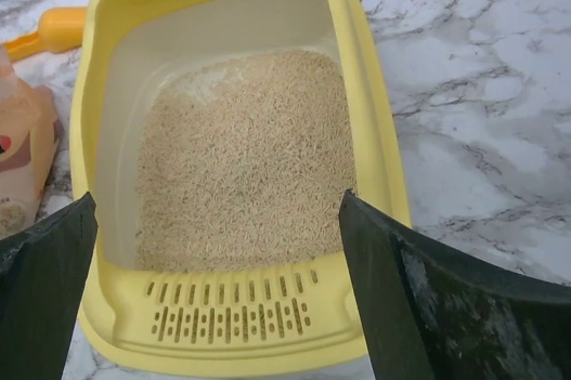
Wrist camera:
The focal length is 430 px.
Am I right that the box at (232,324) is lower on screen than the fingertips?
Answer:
yes
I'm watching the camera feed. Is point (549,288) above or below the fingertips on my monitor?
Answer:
below
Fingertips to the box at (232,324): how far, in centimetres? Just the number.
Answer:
19.6
